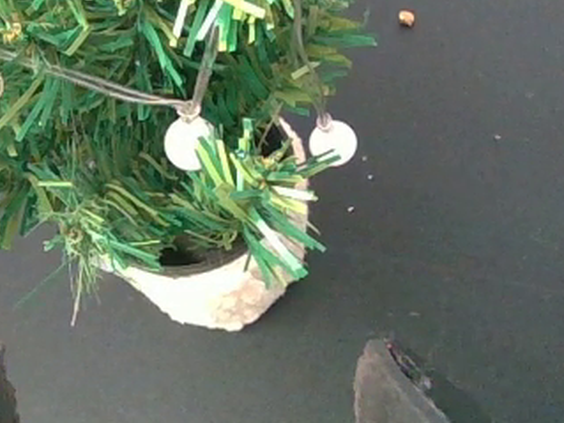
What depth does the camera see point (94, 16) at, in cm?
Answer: Close to 15.6 centimetres.
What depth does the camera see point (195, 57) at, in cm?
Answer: Close to 16.7 centimetres.
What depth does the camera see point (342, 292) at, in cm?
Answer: Close to 34.2 centimetres.
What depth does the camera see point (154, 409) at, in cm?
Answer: Close to 32.4 centimetres.
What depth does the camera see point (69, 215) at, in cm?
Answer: Close to 17.6 centimetres.
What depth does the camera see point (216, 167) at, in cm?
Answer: Close to 18.2 centimetres.
